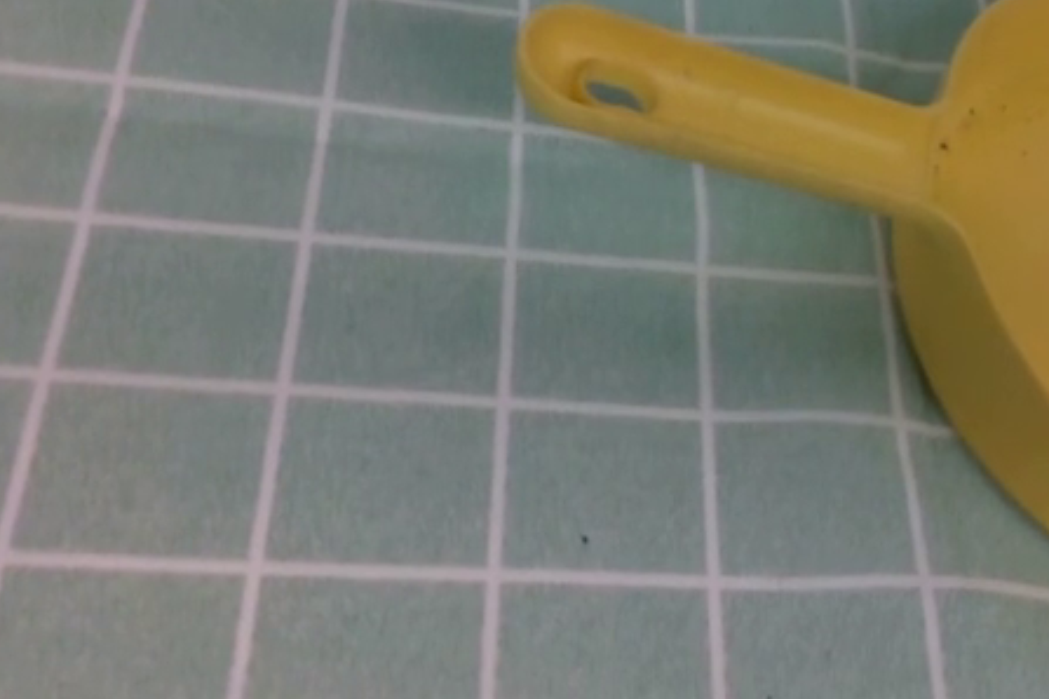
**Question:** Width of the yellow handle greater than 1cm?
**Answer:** yes

